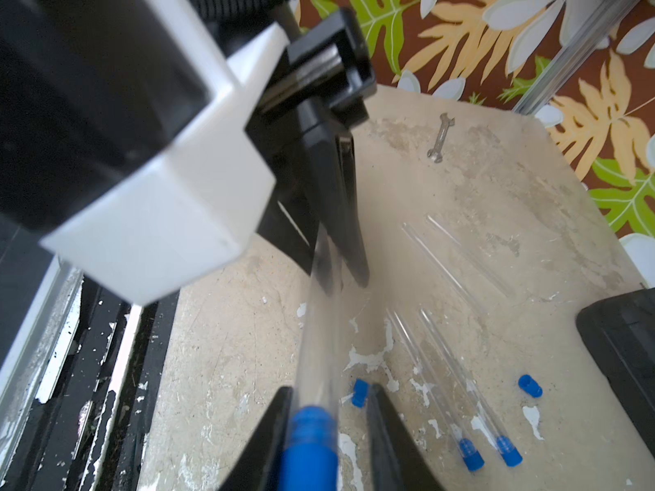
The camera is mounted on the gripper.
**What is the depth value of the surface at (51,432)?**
approx. 0.214m

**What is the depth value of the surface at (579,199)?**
approx. 0.525m

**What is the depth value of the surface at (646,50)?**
approx. 0.482m

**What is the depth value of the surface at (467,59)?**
approx. 0.594m

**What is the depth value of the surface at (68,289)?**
approx. 0.259m

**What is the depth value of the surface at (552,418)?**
approx. 0.304m

